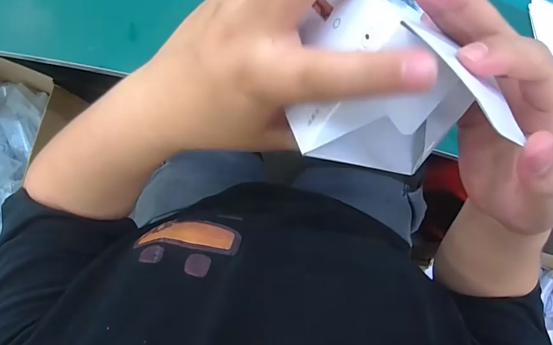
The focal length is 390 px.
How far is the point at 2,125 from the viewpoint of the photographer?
908mm

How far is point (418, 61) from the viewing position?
0.115 m

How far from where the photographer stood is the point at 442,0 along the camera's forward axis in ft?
0.467

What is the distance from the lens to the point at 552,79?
127mm

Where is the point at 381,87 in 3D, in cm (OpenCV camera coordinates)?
(3.4, -2.7, 12.1)

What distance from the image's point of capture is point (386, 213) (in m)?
0.574

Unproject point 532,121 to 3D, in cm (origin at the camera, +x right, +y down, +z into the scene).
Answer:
(11.4, -2.3, 14.6)

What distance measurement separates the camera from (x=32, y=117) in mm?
963

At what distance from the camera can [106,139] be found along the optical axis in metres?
0.211

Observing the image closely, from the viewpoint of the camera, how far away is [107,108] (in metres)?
0.222

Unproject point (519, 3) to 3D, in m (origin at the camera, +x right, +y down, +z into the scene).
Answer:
(0.356, -0.252, 0.454)

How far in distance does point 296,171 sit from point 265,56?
45.9 centimetres

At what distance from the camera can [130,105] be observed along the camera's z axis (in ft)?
0.679
